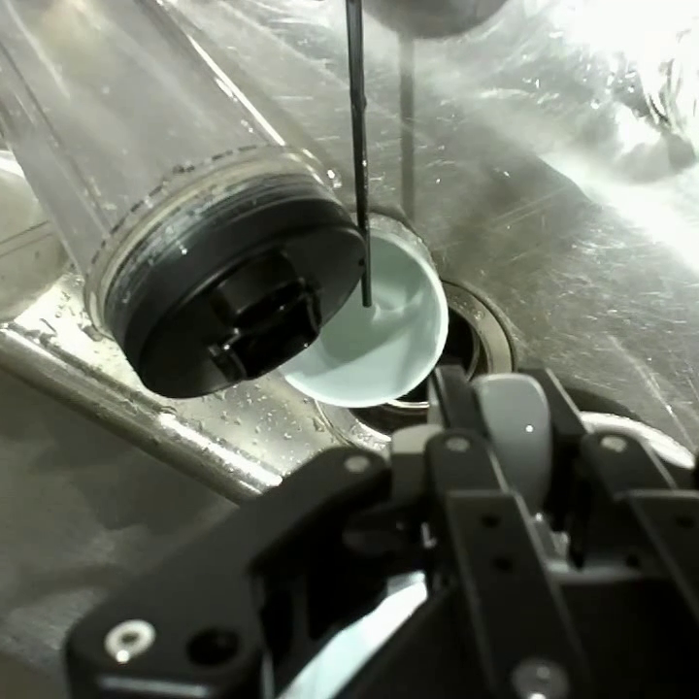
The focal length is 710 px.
If the cup were put where the black lid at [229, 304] is and the black lid where the cup is, would the black lid be moving away from the camera? Yes
Switching sharp focus from the black lid to the cup, should the focus distance move farther or nearer? Farther
Suppose a pointer is wrongly resting on the cup instead of the bottle at [185, 190]. To fix it, should it slide left or right in the picture? Left
Is this statement true or false: the cup is not to the right of the bottle at [185, 190]? False
A curtain is lowered over the photo from its top edge. Which of the cup or the bottle at [185, 190] gets covered first? The bottle
